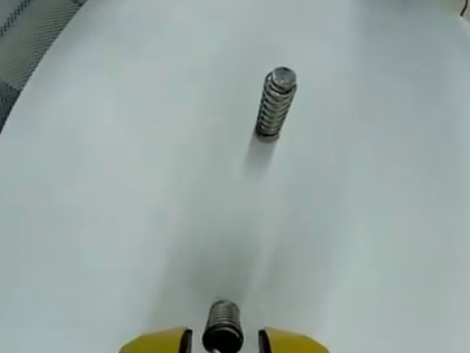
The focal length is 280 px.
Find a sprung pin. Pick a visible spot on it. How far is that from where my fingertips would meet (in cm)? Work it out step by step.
Where the fingertips would meet: at (227, 337), depth ≈ 12.5 cm
Sprung pin: at (222, 328), depth ≈ 9.3 cm
Forward = object depth − fingertip depth = 9.3 − 12.5 = -3.2 cm
Right of the fingertips ≈ -0.3 cm
Down from the fingertips ≈ -2.0 cm
Straight-line distance = √(forward² + right² + down²) = √((-3.2)² + (-0.3)² + (-2.0)²) = 3.8 cm
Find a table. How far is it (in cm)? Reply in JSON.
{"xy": [417, 155], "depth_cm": 16.5}
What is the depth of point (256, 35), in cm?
18.6
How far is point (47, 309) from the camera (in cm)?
15.0
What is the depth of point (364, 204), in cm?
15.9
